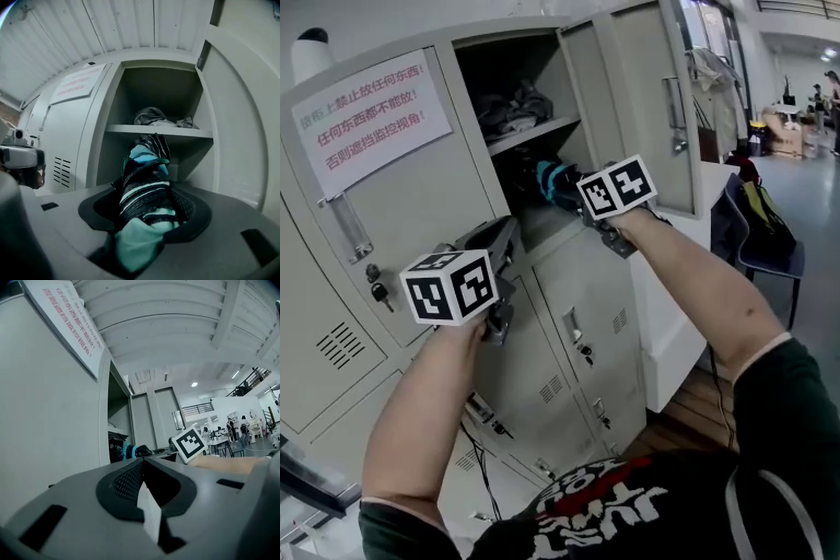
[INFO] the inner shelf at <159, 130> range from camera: 193 mm
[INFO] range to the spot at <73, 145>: 158 mm
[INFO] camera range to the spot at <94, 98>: 181 mm
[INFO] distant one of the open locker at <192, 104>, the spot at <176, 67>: the open locker at <192, 104>
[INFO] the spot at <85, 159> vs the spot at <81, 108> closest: the spot at <85, 159>
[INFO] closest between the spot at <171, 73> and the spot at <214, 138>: the spot at <214, 138>
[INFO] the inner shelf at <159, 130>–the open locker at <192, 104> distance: 265 mm
